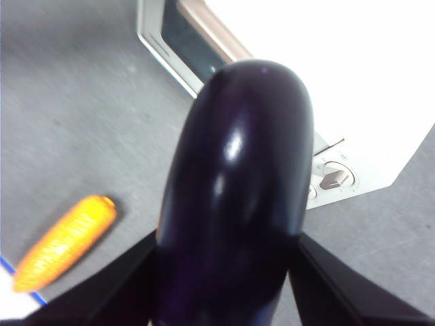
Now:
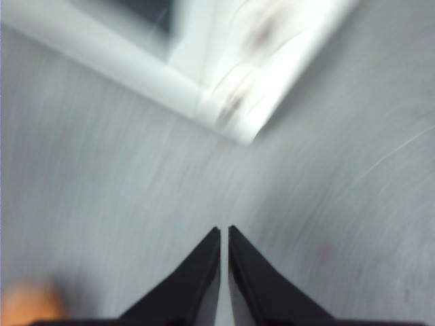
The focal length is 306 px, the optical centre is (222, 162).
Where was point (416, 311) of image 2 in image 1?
out of view
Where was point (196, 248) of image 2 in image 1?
on the gripper
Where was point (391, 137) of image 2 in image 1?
[391, 235]
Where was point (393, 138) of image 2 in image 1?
[392, 236]
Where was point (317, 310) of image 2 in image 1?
on the gripper
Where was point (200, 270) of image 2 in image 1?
on the gripper
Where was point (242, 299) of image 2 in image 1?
on the gripper
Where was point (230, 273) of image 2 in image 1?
on the gripper
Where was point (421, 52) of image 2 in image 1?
out of view
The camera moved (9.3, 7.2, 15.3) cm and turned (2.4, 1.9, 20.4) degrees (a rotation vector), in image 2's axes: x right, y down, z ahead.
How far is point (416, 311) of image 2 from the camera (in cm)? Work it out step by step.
In image 1: out of view, so can't triangulate
Depth by eye: about 29.2 cm
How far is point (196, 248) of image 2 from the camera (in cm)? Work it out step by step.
In image 1: it moves with the camera, so can't triangulate
Depth by eye: about 9.9 cm
